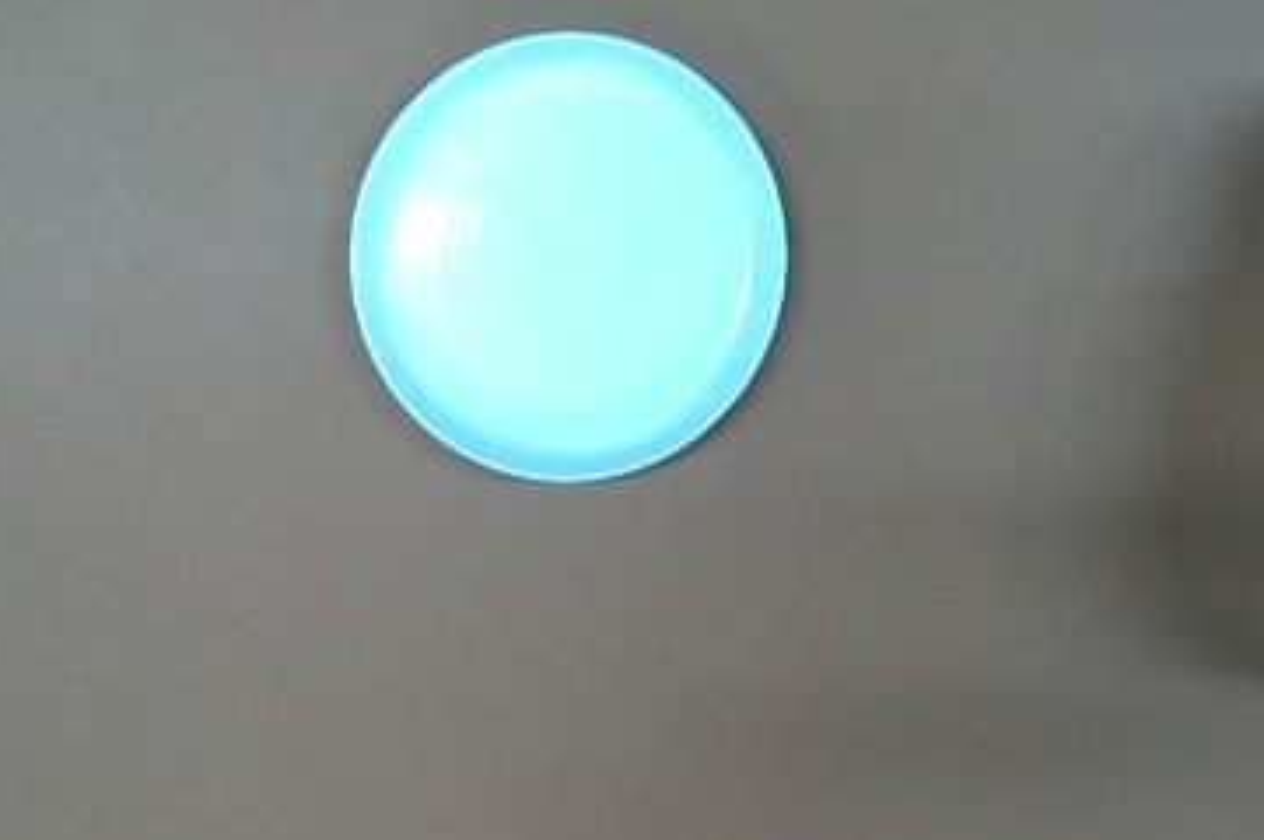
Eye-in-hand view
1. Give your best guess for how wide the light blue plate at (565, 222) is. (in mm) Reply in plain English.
The real width of the light blue plate at (565, 222) is roughly 184 mm.
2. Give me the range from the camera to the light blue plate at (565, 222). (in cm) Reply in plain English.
The depth of the light blue plate at (565, 222) is 58 cm.
